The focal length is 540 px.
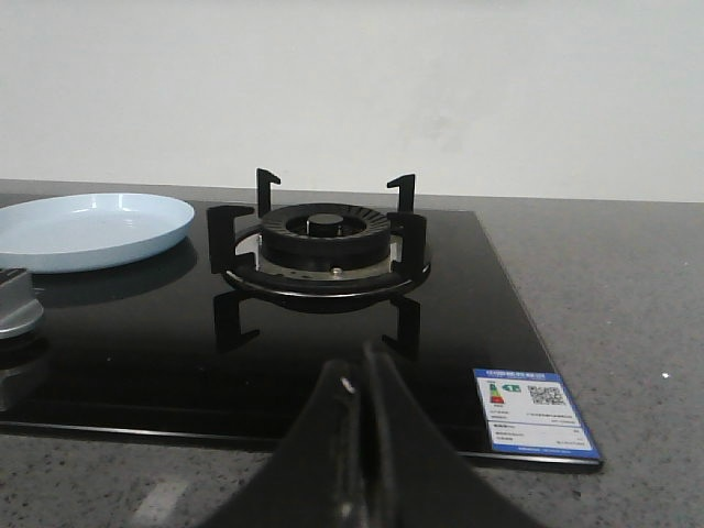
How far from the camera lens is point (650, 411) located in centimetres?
27.9

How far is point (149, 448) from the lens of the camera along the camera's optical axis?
0.246 m

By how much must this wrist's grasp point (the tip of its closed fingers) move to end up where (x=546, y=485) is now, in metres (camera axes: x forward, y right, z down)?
(0.113, 0.080, 0.067)

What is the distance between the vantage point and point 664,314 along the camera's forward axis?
0.388m

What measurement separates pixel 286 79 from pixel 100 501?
1.870ft

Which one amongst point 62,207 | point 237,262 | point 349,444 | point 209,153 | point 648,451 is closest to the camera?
point 349,444

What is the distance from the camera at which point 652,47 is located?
648 millimetres

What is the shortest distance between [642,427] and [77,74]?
0.732 meters

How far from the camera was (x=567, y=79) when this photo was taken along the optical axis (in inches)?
26.27

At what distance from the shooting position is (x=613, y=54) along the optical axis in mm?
653

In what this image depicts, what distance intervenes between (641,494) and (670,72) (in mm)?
596

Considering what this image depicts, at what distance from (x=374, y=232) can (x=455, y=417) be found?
0.193m

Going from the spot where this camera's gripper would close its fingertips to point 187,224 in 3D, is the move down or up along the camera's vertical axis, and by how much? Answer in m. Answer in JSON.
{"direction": "up", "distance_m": 0.055}

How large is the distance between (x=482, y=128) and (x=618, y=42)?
0.181 metres

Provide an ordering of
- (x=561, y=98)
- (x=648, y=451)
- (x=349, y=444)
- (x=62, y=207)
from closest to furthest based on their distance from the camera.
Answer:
(x=349, y=444) < (x=648, y=451) < (x=62, y=207) < (x=561, y=98)

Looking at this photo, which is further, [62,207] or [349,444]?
[62,207]

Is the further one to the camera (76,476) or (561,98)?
(561,98)

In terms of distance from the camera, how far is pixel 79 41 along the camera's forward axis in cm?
69.0

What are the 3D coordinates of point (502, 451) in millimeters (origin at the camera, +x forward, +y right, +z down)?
(238, 67, 87)

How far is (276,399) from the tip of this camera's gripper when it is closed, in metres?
0.167

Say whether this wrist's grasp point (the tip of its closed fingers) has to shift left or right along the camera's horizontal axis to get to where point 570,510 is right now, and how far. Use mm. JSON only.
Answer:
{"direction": "right", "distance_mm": 85}

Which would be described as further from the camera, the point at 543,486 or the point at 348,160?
the point at 348,160

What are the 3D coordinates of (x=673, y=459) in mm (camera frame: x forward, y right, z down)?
(246, 146, 94)

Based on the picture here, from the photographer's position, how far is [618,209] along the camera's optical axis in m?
0.657

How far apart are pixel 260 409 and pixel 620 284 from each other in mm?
317

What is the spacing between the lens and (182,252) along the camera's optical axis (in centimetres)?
47.2

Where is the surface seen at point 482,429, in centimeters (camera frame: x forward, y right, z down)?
(25.2, 6.2, 8.2)
